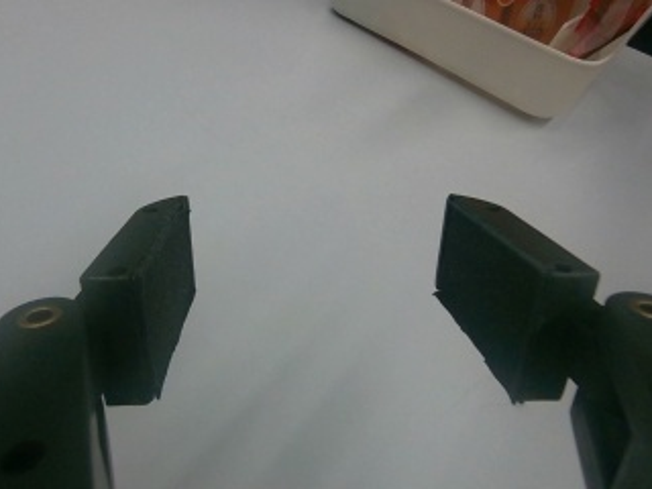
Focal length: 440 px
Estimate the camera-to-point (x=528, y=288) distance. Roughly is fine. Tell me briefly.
The camera is 8 centimeters from point (x=528, y=288).
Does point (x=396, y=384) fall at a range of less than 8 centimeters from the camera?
no
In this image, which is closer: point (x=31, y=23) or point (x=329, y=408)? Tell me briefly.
Point (x=329, y=408) is the nearer one.
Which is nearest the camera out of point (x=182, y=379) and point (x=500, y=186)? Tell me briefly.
Closer: point (x=182, y=379)
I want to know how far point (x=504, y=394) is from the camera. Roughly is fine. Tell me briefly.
20 centimeters, roughly.
